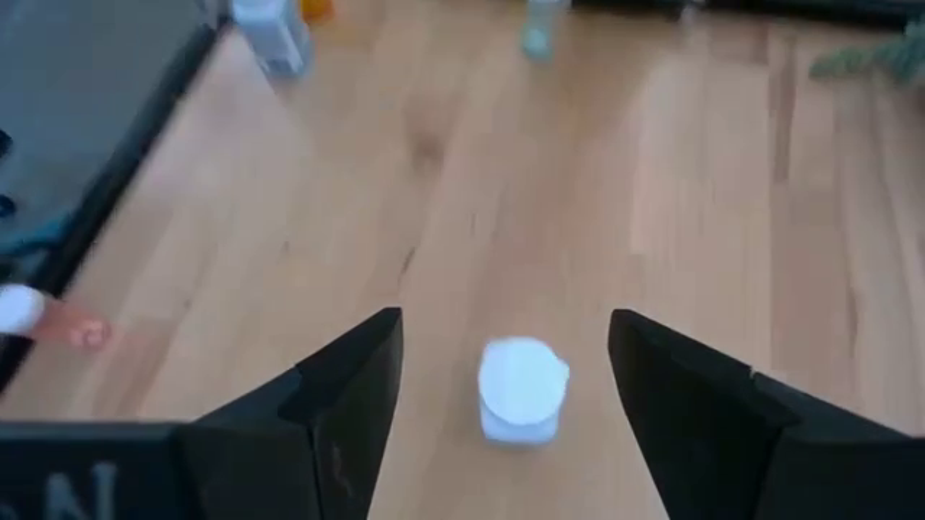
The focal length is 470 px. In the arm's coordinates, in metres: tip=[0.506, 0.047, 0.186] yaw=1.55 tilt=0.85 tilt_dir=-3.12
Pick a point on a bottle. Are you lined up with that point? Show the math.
Bottle: at (521, 389)
Spot straight below the gripper: (496, 412)
Gap right in the image ≈ 0.011 m
Gap up in the image ≈ 0.010 m
Image right, in the arm's axes = (cos(yaw), sin(yaw)) = (cos(1.55), sin(1.55)) = (0.021, 1.000)
Image up, in the arm's axes = (-sin(yaw), cos(yaw)) = (-1.000, 0.021)
Move = gap right × image right + gap up × image up = 0.011 × (0.021, 1.000) + 0.010 × (-1.000, 0.021) = (-0.010, 0.011) m
Target = tip + move = (0.506, 0.047) + (-0.010, 0.011) = (0.496, 0.058) m
Distance to move = √((-0.010)² + 0.011²) = 0.015 m
Lined up (within 0.02 m)? 0.015 < 0.02, so yes
